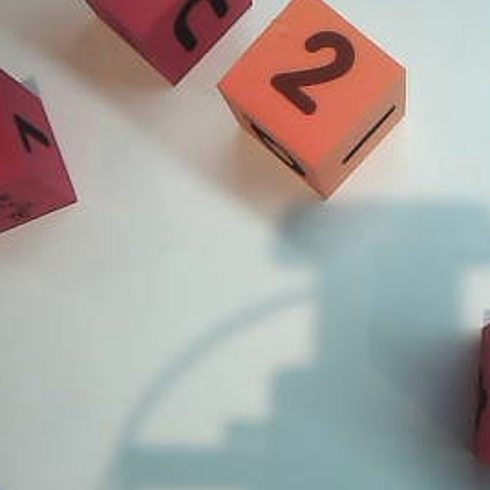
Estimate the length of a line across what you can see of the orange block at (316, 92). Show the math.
True size ~ 5.4 cm
Opposite edges: (269, 147), (365, 37)
Size in pixels = sqrt((365 - 269)**2 + (147 - 37)**2) = 146 px
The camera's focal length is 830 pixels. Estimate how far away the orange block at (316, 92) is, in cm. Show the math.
Depth = focal length * true size / size in pixels = 830 * 5.4 / 146 = 30.7 cm
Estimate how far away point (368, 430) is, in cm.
33.3
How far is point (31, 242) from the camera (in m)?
0.358
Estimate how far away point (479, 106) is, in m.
0.349
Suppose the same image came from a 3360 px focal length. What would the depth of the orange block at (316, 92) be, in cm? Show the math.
Depth = focal length * true size / size in pixels = 3360 * 5.4 / 146 = 124.3 cm
